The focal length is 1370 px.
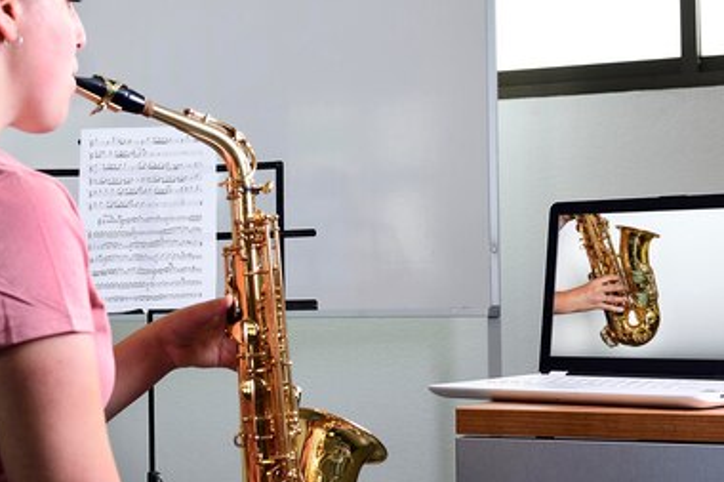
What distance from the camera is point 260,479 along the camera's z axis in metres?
1.86

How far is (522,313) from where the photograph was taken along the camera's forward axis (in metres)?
3.44

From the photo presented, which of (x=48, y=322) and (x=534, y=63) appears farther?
(x=534, y=63)

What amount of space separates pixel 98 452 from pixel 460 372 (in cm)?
244

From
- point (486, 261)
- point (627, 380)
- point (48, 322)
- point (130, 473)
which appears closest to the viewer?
point (48, 322)

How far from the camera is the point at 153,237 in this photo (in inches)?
119

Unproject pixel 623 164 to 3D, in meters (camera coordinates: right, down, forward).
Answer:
(0.64, -0.19, 3.33)

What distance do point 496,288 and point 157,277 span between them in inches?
29.8

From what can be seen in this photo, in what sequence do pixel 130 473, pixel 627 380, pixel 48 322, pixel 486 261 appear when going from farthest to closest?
pixel 130 473
pixel 486 261
pixel 627 380
pixel 48 322

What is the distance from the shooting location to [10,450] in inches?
43.2

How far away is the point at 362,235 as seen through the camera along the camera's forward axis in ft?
10.3

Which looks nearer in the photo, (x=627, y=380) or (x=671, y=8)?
(x=627, y=380)

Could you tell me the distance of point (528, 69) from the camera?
3496 millimetres

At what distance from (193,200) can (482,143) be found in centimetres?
66

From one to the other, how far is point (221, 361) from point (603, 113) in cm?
185

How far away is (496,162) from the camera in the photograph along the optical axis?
3077 millimetres

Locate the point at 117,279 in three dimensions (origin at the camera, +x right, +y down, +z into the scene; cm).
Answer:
(-54, 8, 300)

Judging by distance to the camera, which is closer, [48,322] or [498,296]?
[48,322]

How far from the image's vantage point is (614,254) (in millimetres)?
1884

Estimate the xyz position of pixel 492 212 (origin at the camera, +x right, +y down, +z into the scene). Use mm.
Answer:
(293, -64, 3076)

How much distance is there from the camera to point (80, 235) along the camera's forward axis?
1.16 m

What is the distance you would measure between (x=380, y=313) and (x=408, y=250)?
0.52 ft

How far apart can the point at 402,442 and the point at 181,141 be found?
103 centimetres
